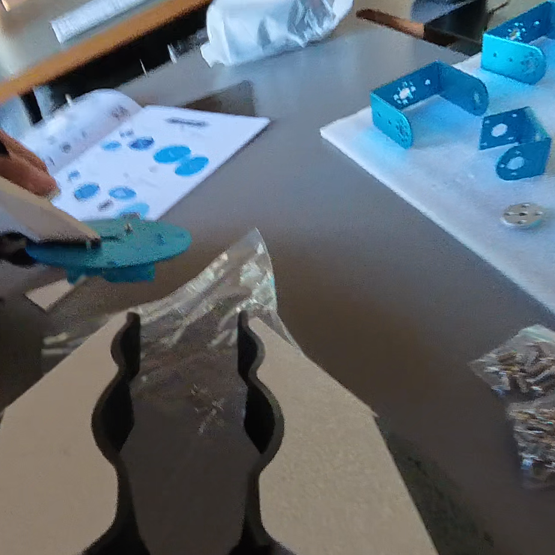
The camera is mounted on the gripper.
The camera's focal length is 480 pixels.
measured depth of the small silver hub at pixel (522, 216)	12.3 inches
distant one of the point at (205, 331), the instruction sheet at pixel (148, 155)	The instruction sheet at pixel (148, 155)
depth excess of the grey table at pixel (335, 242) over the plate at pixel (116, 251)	5.1 inches
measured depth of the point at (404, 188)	14.6 inches
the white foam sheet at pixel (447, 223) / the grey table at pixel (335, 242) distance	2.7 inches
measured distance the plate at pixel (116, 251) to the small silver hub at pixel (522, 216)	9.0 inches
